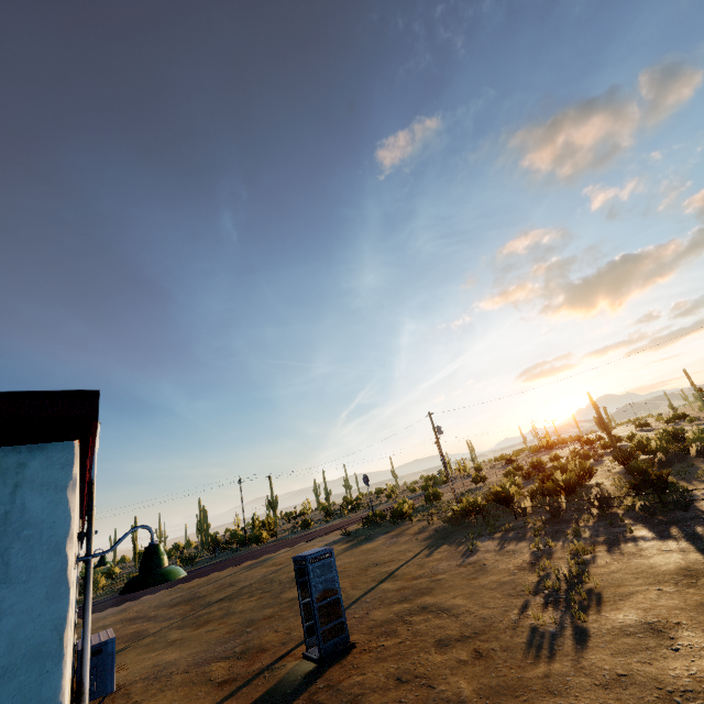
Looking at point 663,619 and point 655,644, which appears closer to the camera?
point 655,644

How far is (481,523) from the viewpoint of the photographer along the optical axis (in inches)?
935

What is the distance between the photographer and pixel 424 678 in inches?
316

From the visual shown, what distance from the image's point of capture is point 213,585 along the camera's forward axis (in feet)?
80.2

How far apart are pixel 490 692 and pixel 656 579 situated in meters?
6.61

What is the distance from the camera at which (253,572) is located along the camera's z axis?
25609 millimetres

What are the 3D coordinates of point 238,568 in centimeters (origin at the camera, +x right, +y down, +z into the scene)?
(-948, 1799, 2930)

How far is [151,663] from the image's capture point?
43.7 feet

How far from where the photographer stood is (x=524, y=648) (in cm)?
821

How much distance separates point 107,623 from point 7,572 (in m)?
27.9

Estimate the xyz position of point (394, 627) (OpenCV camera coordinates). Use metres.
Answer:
(1.34, 8.71, 11.12)

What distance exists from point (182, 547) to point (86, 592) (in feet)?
254

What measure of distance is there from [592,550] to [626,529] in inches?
109

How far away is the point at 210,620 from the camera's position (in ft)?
55.9

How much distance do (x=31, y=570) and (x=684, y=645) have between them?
1074 centimetres

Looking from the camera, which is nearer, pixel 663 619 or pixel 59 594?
pixel 59 594

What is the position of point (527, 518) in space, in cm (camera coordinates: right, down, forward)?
(991, 941, 1988)

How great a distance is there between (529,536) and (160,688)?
53.9 feet

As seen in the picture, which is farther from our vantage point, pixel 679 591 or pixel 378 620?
pixel 378 620

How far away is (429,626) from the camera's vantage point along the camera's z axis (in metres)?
10.6

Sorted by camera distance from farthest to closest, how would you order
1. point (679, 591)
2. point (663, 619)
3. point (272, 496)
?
point (272, 496)
point (679, 591)
point (663, 619)

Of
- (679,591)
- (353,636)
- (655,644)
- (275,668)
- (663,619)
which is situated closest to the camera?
(655,644)

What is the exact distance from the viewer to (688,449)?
99.7ft
